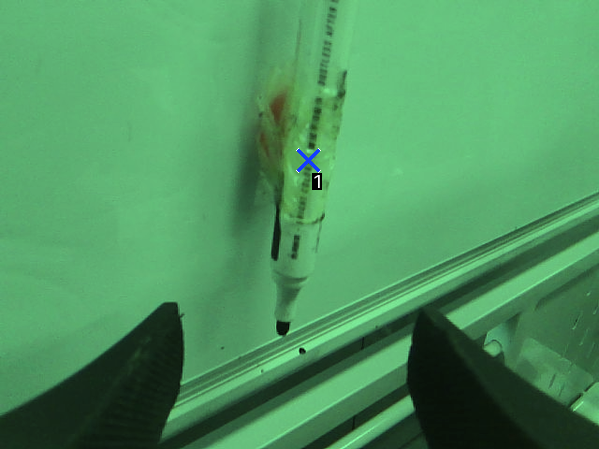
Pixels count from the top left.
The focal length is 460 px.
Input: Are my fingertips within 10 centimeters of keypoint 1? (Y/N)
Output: Y
